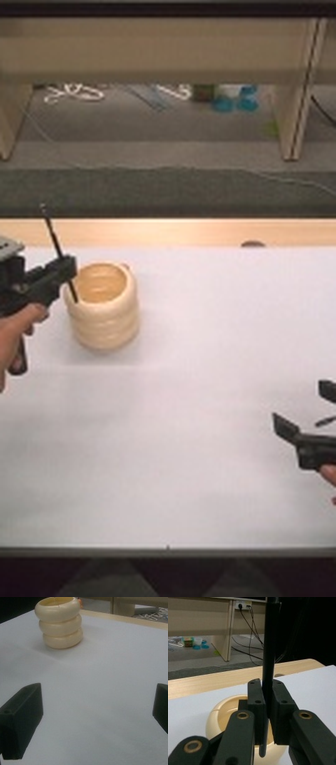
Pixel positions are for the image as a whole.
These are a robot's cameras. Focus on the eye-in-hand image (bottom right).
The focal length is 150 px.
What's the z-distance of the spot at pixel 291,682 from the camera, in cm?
The depth is 44.7 centimetres.
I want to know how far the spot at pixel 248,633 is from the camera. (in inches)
Roughly 66.2 inches from the viewpoint.
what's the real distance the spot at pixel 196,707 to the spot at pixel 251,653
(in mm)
Around 1754 millimetres, point to point.
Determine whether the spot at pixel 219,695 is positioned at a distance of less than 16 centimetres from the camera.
No
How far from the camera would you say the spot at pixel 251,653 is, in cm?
The depth is 201.7 centimetres.
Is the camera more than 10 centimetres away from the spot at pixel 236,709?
Yes
